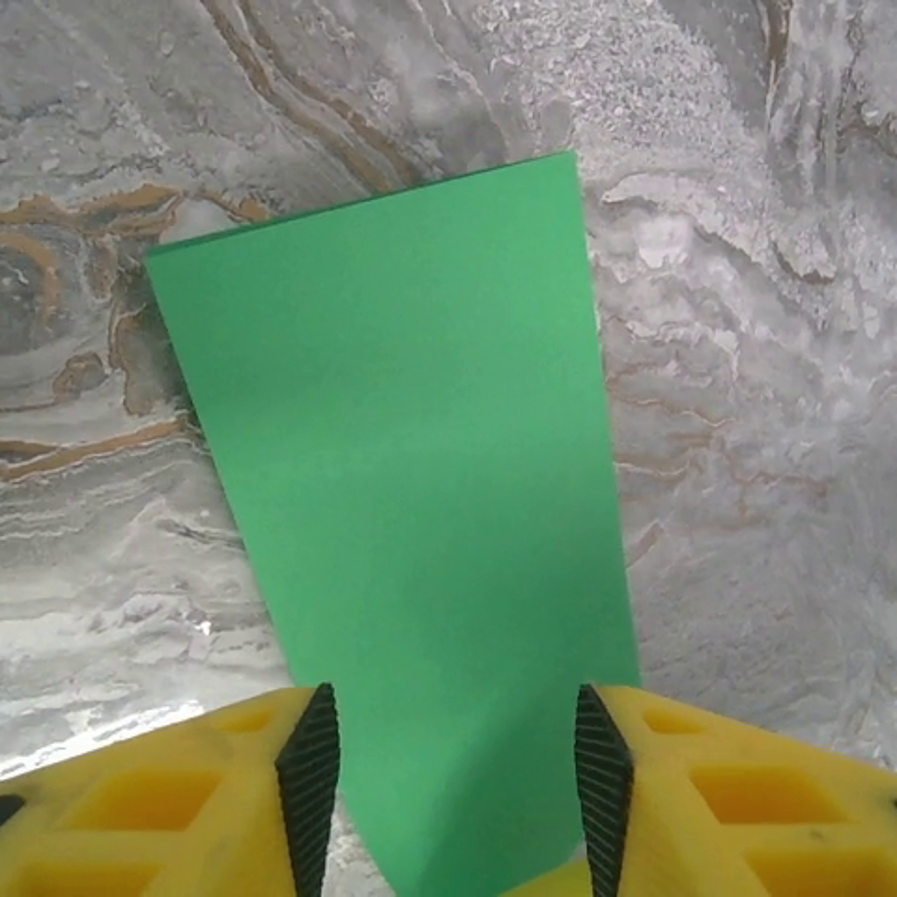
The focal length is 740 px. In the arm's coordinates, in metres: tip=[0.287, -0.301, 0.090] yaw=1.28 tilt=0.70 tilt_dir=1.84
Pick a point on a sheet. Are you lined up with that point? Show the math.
Sheet: at (421, 507)
Going straight down, the gripper lands at: (258, 593)
Error right in the image ≈ 0.035 m
Error up in the image ≈ 0.016 m
Image right, in the arm's axes = (cos(yaw), sin(yaw)) = (cos(1.28), sin(1.28)) = (0.287, 0.958)
Image up, in the arm's axes = (-sin(yaw), cos(yaw)) = (-0.958, 0.287)
Move = error right * image right + error up * image up = 0.035 * (0.287, 0.958) + 0.016 * (-0.958, 0.287) = (-0.005, 0.038) m
Goal = tip + move = (0.287, -0.301) + (-0.005, 0.038) = (0.282, -0.263) m
Distance to move = sqrt((-0.005)^2 + 0.038^2) = 0.038 m
Lined up (within 0.02 m)? 0.038 >= 0.02, so no
